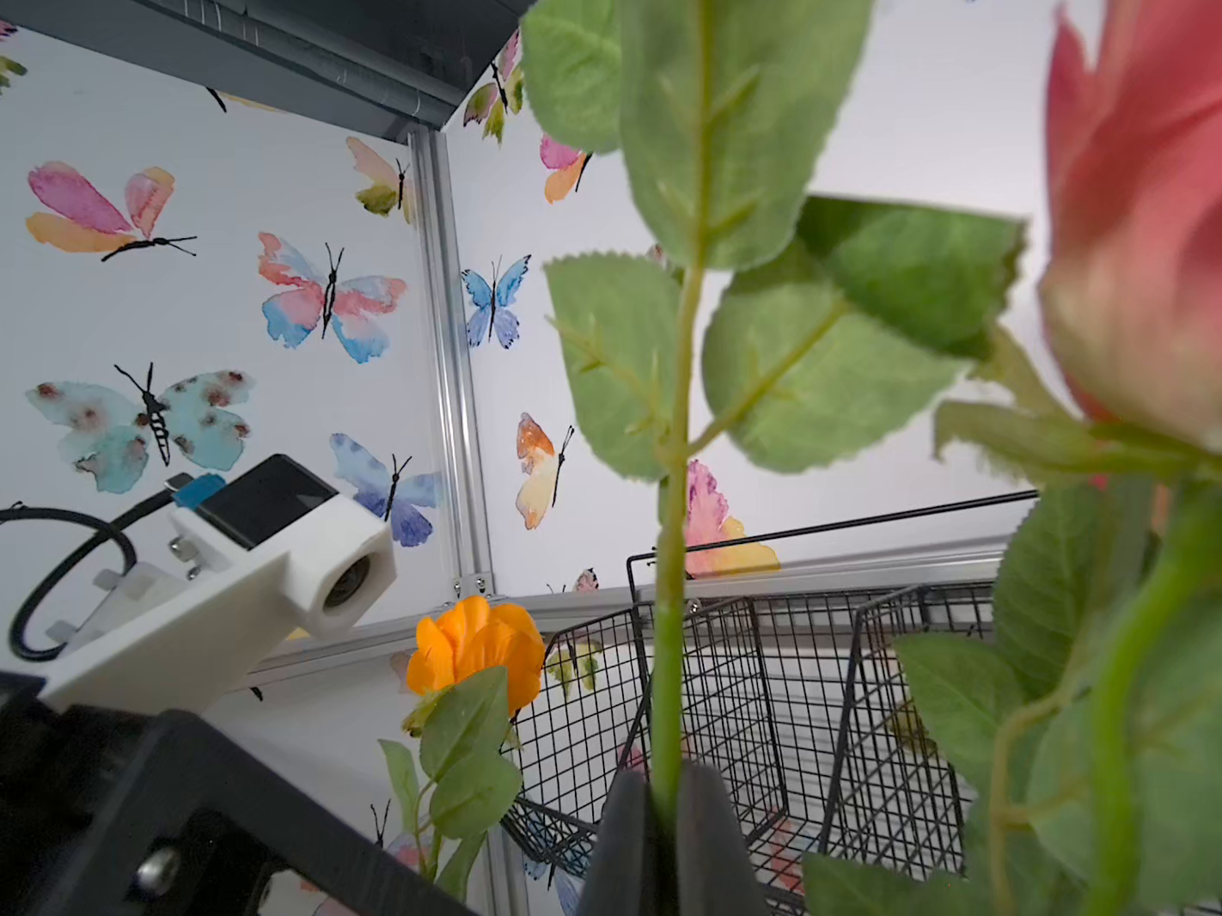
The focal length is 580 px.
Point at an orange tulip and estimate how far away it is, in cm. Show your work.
Pixel: (485, 635)
Endpoints: (416, 638), (542, 665)
Size in the image = √((542 - 416)² + (665 - 638)²) = 129 px
True size ≈ 7.4 cm
Distance from the camera = focal length × true size / size in the image = 580 × 7.4 / 129 = 33.3 cm
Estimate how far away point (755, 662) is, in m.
0.392
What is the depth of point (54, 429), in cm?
46.3
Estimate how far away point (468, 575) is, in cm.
64.1
